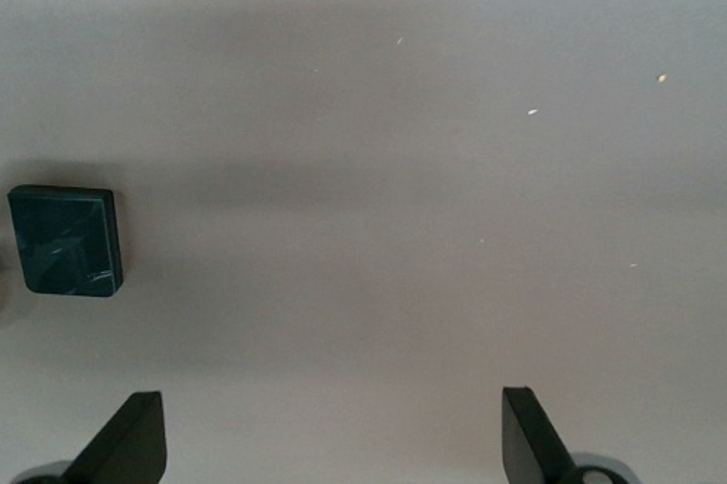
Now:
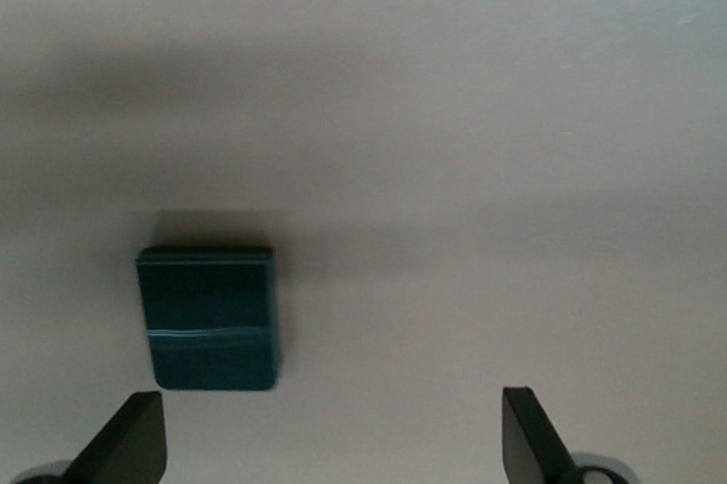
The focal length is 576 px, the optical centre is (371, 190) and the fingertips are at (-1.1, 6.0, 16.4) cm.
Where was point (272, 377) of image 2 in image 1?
[112, 287]
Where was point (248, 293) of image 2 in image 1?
[92, 222]
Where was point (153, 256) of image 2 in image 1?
[22, 191]
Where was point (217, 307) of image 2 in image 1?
[70, 232]
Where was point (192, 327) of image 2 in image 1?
[53, 247]
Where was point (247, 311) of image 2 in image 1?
[92, 236]
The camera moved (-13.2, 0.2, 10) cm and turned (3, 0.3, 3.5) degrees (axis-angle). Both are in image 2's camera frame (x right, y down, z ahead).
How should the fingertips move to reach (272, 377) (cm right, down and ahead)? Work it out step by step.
In image 1: (112, 287)
Lens distortion: small
Corrected for the turn = (112, 287) rotated by (-3, -0.3, -3.5) degrees = (113, 335)
Shift in x = 113 - 272 = -159 px
Pixels from centre = 113 - 371 = -258 px
Depth = (focal length * move right - pixels from centre * move ahead) / shift = (576 * (-13.2) - (-258) * 10) / (-159) = (-7603.2 - (-2580)) / (-159) = -5023.2 / (-159) = 31.6 cm
Right of the camera = (x - centre x) * depth / focal length = (272 - 371) * 31.6 / 576 = -5.4 cm
Down from the camera = (y - centre y) * depth / focal length = (377 - 190) * 31.6 / 576 = 10.3 cm
Offset = (right, down, depth) - fingertips = (-5.4, 10.3, 31.6) - (-1.1, 6.0, 16.4) = (-4.3, 4.3, 15.2) cm
Between the fingers? no
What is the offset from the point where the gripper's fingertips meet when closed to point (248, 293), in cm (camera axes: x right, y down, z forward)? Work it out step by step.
In image 1: (92, 222)
Lens distortion: small
Corrected for the turn = (92, 222) rotated by (-3, -0.3, -3.5) degrees = (90, 270)
Shift in x = 90 - 248 = -158 px
Pixels from centre = 90 - 371 = -281 px
Depth = (focal length * move right - pixels from centre * move ahead) / shift = (576 * (-13.2) - (-281) * 10) / (-158) = (-7603.2 - (-2810)) / (-158) = -4793.2 / (-158) = 30.3 cm
Right of the camera = (x - centre x) * depth / focal length = (248 - 371) * 30.3 / 576 = -6.5 cm
Down from the camera = (y - centre y) * depth / focal length = (293 - 190) * 30.3 / 576 = 5.4 cm
Offset = (right, down, depth) - fingertips = (-6.5, 5.4, 30.3) - (-1.1, 6.0, 16.4) = (-5.4, -0.6, 13.9) cm
Between the fingers? no
